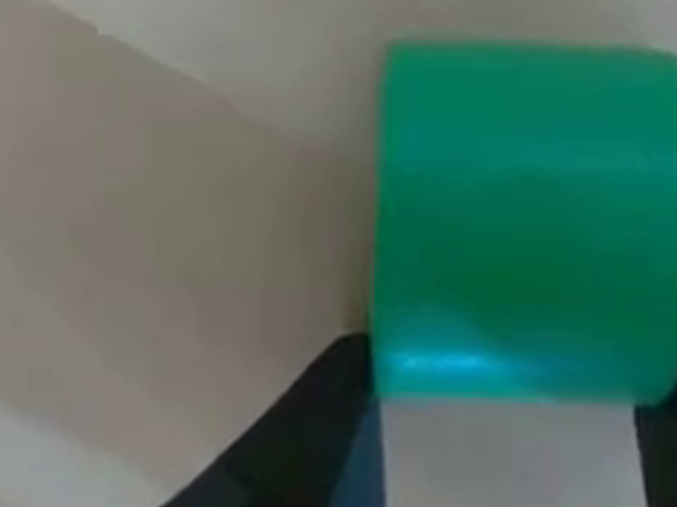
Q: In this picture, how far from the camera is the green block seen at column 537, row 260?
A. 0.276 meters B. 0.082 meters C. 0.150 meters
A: B
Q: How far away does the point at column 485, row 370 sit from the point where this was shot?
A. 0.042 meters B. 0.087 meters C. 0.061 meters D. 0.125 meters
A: B
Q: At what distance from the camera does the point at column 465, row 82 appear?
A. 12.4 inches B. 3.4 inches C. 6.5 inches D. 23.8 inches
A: B
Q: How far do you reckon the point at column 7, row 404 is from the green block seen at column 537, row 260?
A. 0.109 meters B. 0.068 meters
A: B
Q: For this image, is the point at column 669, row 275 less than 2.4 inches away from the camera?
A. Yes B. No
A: B
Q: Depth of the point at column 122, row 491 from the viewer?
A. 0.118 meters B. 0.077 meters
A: A
